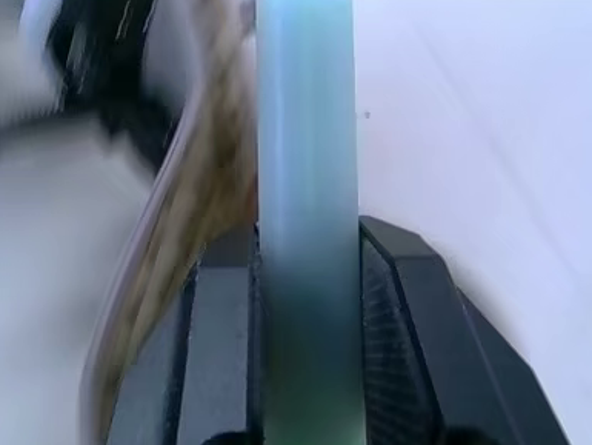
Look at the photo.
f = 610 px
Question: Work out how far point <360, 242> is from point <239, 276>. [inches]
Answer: About 0.9 in, straight-line.

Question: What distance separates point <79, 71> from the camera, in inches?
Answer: It's 8.2 in away.

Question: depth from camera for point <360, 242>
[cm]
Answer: 9.0 cm, roughly.

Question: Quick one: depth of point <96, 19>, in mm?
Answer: Roughly 200 mm from the viewpoint.

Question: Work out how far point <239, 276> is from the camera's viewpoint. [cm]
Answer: 7.5 cm from the camera.

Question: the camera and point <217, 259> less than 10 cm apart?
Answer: yes

